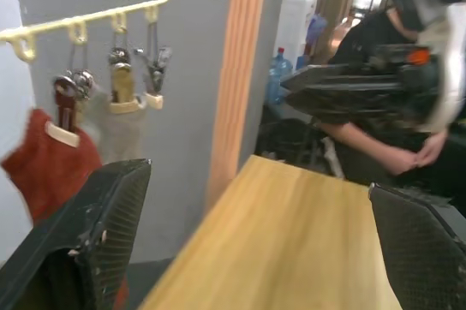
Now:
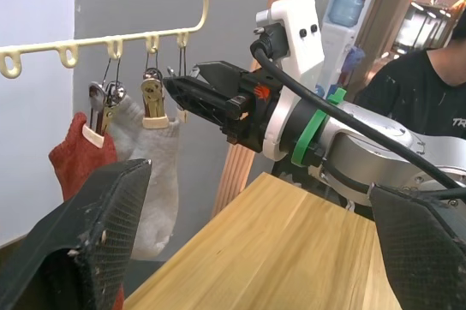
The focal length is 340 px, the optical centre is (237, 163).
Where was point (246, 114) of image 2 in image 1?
moved
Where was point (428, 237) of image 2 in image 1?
on the gripper
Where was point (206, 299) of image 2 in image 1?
[222, 297]
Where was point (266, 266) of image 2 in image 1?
[276, 251]
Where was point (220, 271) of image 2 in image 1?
[230, 264]
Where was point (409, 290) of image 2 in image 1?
on the gripper
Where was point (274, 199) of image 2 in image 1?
[268, 181]
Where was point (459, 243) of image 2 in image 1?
on the gripper
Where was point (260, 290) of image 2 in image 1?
[275, 277]
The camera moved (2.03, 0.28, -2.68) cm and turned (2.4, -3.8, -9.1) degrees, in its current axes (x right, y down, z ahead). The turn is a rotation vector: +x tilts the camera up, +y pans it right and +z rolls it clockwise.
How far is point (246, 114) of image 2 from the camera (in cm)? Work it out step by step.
Match in image 1: it moved, so can't triangulate
Estimated depth ≈ 25.3 cm
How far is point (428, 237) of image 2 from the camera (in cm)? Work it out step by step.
Match in image 1: it moves with the camera, so can't triangulate
Estimated depth ≈ 7.6 cm
